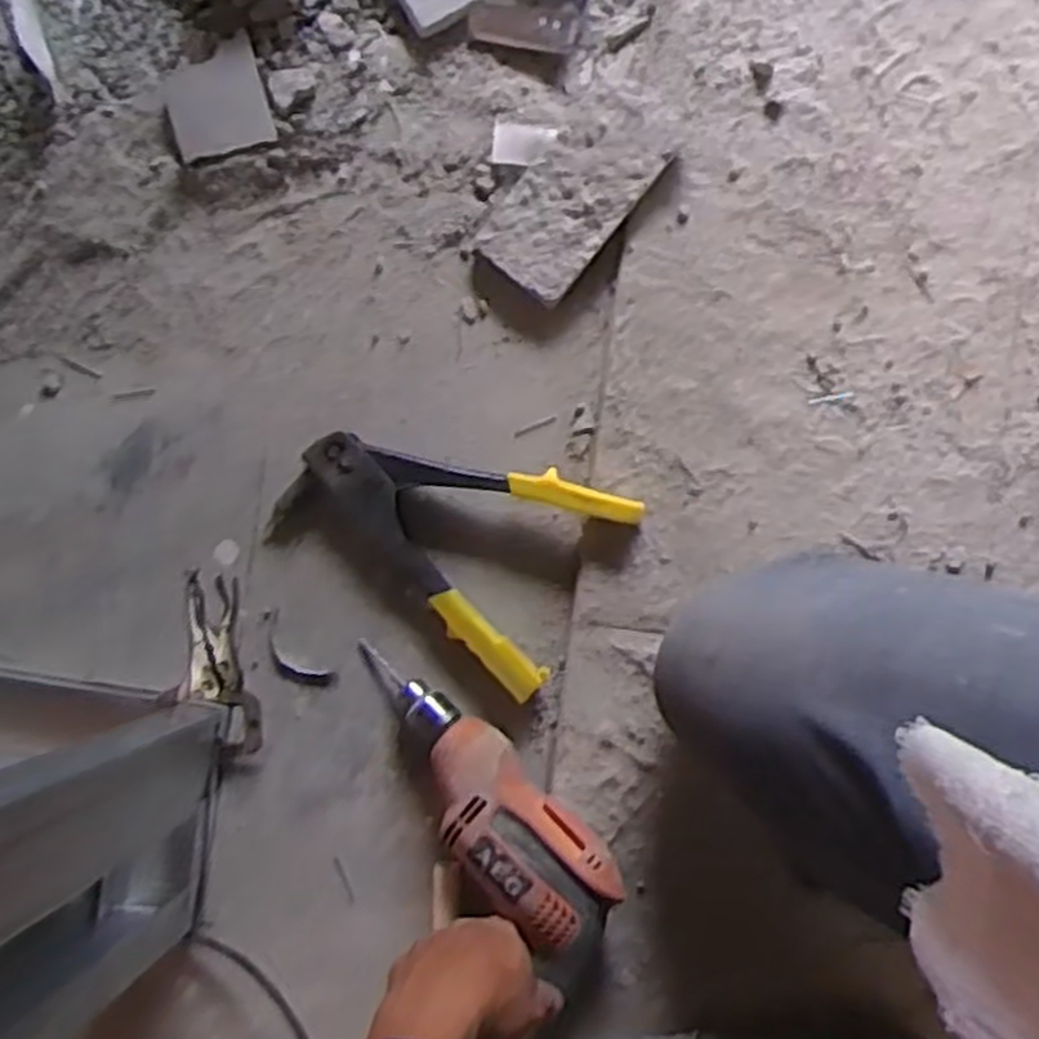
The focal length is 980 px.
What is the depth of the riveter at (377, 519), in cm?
70.2
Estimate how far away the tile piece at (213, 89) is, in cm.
75.2
